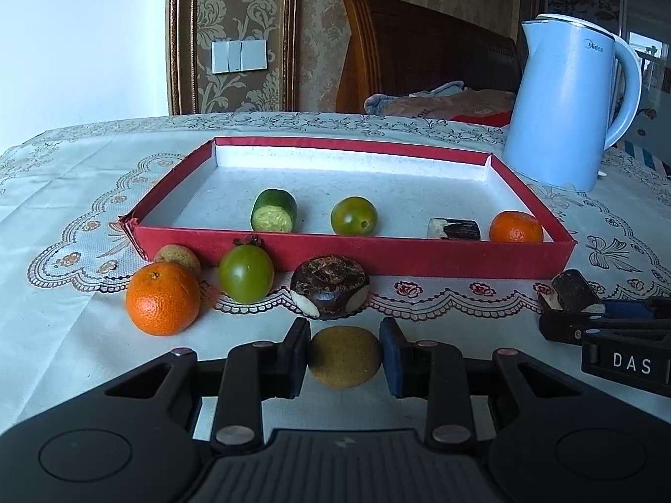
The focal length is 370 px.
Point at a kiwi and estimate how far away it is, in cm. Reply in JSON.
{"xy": [344, 356], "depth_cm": 12.9}
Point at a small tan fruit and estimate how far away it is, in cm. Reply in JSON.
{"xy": [174, 253], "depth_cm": 21.1}
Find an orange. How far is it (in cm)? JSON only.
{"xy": [163, 293], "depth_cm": 17.5}
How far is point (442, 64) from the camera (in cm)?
153.4
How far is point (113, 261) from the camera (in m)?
0.233
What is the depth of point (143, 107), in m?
0.809
